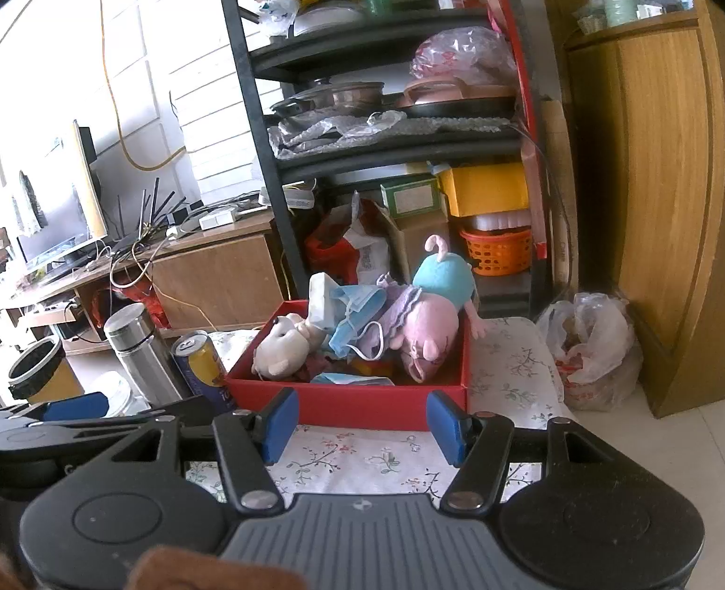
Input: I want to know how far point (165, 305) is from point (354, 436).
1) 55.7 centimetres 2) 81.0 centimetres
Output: 2
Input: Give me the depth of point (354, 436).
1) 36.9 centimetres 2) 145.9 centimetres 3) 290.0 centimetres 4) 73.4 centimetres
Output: 1
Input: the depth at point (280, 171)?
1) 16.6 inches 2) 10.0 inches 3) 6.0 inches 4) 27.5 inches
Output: 4
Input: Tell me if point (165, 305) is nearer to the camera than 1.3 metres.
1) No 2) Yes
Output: 2
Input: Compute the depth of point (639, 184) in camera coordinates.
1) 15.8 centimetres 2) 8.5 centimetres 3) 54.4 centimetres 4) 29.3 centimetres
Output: 3
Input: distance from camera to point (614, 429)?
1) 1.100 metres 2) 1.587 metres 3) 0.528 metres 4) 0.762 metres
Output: 3
